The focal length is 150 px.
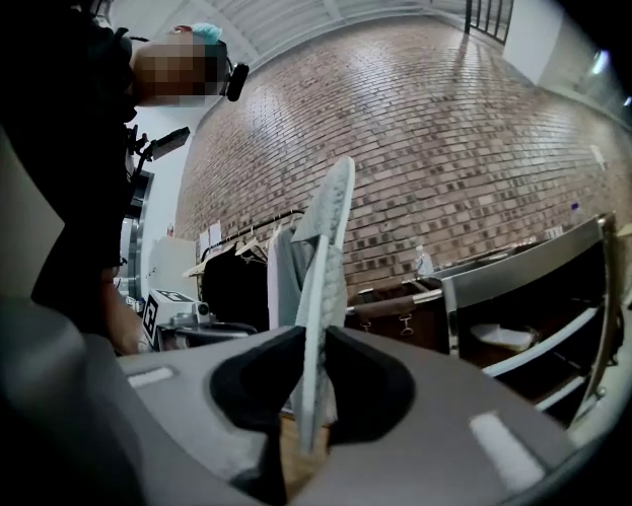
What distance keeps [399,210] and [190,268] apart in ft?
6.705

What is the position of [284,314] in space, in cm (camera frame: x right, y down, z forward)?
(-10.0, 19.6, 46.2)

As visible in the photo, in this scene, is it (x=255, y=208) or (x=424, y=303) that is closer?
(x=424, y=303)

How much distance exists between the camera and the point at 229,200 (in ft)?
4.502

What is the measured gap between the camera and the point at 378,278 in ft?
2.573

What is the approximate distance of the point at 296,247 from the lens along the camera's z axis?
655 millimetres

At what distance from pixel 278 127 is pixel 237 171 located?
603mm

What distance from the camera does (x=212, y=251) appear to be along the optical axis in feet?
3.580

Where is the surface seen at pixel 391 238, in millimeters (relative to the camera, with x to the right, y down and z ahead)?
(403, -76, 776)

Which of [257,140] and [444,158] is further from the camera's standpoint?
[257,140]

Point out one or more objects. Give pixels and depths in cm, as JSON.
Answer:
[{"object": "slipper", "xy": [329, 247], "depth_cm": 11.9}]

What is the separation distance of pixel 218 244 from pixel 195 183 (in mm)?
1656

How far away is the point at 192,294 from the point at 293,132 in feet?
6.354

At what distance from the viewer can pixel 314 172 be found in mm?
1001

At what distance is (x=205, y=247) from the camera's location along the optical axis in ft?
4.870

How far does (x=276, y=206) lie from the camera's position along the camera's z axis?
3.646 feet

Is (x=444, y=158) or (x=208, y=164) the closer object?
(x=444, y=158)

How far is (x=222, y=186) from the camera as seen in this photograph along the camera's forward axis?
1.466 meters
